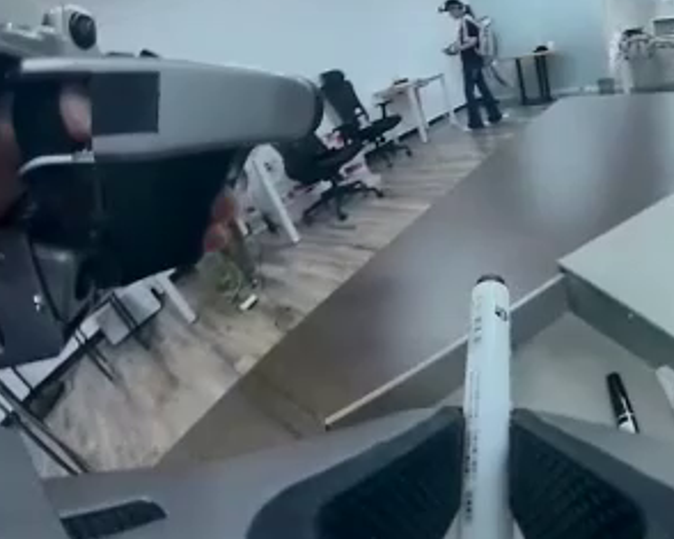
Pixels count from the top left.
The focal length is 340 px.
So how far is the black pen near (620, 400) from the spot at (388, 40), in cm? 482.6
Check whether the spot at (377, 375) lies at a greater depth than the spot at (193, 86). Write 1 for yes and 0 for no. 1
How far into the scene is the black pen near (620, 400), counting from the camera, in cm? 12.5
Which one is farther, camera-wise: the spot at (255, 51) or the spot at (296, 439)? spot at (255, 51)
